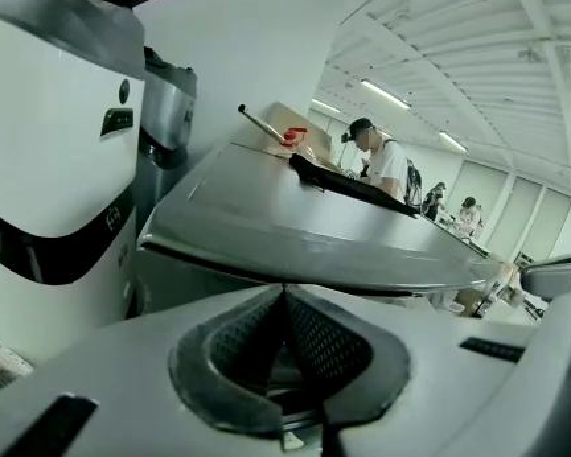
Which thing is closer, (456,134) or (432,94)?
(432,94)

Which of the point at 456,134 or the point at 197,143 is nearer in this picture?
the point at 197,143

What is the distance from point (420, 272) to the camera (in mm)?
179

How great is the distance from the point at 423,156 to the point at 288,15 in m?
5.399

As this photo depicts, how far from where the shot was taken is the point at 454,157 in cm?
413.1

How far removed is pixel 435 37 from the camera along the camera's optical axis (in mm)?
1227

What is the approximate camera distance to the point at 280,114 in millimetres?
1255

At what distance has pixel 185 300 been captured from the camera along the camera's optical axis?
124 millimetres

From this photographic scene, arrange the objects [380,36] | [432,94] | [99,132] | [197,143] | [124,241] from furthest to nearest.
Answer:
[432,94]
[380,36]
[197,143]
[124,241]
[99,132]

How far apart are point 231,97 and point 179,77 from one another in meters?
0.541

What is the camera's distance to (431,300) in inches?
6.67

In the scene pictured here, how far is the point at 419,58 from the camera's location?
1707 millimetres

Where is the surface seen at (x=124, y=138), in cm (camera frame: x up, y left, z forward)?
(19.5, 37.9, 35.5)

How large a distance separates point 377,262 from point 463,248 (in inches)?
13.05

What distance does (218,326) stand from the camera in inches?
2.76

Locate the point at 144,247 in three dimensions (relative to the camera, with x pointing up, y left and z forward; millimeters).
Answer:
(-14, 81, 103)

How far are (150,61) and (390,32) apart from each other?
257.6 centimetres

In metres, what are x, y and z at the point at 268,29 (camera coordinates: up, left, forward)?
(1.354, 0.112, 0.945)

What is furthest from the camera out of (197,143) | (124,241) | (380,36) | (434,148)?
(434,148)

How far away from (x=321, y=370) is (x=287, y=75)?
162.6 cm

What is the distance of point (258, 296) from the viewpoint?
9.9cm

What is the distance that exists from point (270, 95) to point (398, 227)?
136.6 cm

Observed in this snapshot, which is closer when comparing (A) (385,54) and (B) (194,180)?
(B) (194,180)
